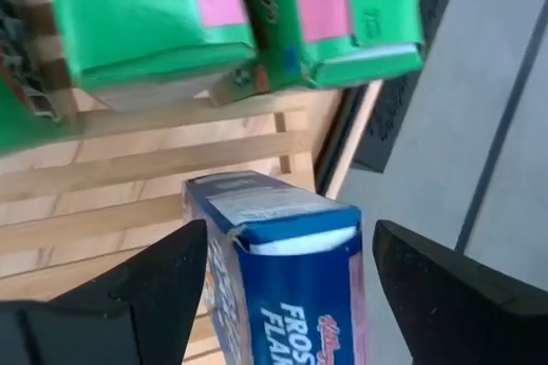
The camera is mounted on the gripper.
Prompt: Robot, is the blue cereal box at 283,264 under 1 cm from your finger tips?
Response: No

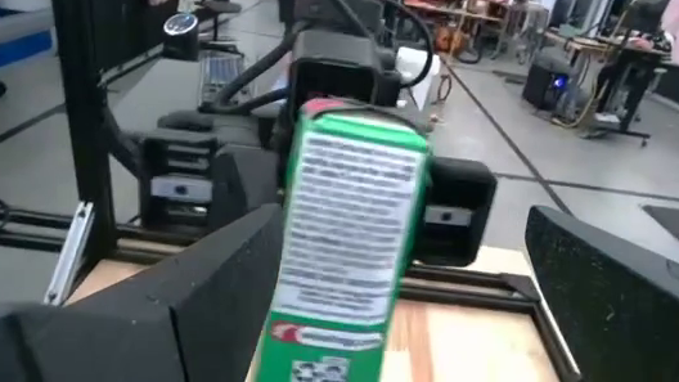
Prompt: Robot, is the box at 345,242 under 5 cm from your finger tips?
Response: Yes

